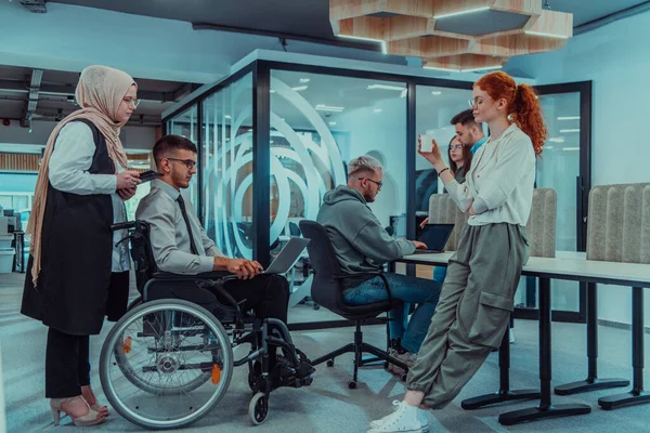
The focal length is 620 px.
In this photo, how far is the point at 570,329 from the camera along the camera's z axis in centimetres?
518

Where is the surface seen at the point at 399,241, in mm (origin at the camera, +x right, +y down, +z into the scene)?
(386, 132, 3199)

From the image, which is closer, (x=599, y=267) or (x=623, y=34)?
(x=599, y=267)

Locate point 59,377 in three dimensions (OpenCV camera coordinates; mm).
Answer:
(-1095, 662, 2535)

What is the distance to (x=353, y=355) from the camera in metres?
4.08

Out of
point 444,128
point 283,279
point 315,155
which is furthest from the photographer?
point 444,128

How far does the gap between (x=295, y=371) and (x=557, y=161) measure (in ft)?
13.3

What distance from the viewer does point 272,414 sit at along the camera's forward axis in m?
2.85

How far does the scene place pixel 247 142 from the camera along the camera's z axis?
5367 mm

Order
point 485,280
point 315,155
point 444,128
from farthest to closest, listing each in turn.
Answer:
point 444,128, point 315,155, point 485,280

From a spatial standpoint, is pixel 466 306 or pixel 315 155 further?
pixel 315 155

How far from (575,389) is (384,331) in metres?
2.00

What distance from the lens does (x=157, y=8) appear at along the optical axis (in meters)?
5.73

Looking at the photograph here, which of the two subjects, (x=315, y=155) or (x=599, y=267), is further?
(x=315, y=155)

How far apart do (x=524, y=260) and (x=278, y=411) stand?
1.33 meters

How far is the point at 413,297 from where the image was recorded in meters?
3.25

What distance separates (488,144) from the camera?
2561 millimetres

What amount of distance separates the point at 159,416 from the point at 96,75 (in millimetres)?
1505

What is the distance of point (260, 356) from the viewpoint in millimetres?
2748

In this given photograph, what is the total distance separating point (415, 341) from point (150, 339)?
138cm

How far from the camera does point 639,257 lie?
117 inches

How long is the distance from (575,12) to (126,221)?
453 centimetres

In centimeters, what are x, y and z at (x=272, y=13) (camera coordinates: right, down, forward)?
(-50, -193, 586)
